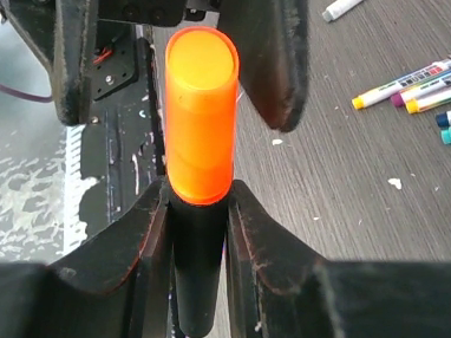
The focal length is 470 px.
Straight-line distance, gripper fingertips to the orange cap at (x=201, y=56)? A rough figure will do.
Answer: about 0.06 m
